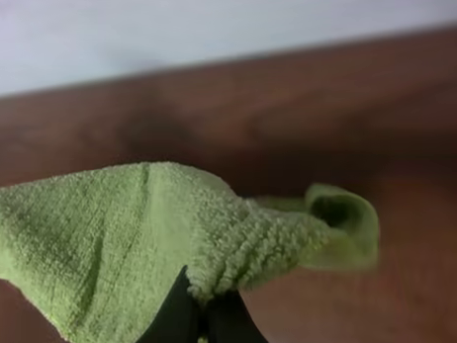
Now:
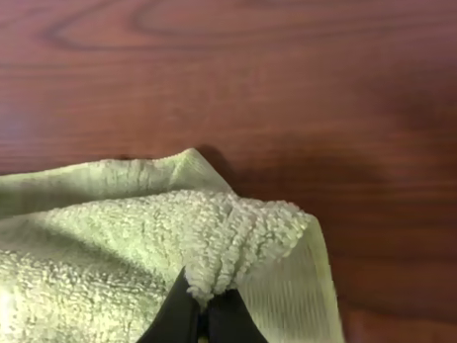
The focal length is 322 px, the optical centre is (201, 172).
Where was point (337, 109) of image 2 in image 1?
[418, 238]
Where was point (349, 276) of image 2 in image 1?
out of view
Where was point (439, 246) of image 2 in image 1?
out of view
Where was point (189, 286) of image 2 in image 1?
on the gripper
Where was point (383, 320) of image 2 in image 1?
out of view
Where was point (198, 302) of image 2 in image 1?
on the gripper
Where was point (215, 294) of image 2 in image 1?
on the gripper
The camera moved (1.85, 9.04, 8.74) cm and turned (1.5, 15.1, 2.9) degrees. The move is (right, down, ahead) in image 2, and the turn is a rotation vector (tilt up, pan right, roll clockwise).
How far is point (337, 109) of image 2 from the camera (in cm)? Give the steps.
In image 1: (418, 238)
Lens distortion: small
With the camera's turn undone = (418, 238) rotated by (-1.5, -15.1, -2.9) degrees = (315, 230)
Shift in y = 230 − 109 = 121 px
Pixels from centre = 230 − 172 = 58 px
Depth = (focal length × move down − pixels from centre × move ahead) ÷ shift = (322 × 9.04 − 58 × 8.74) ÷ 121 = (2910.88 − 506.92) ÷ 121 = 2403.96 ÷ 121 = 19.9 cm
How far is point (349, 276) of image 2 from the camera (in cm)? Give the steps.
In image 1: out of view, so can't triangulate
Depth ≈ 16.1 cm
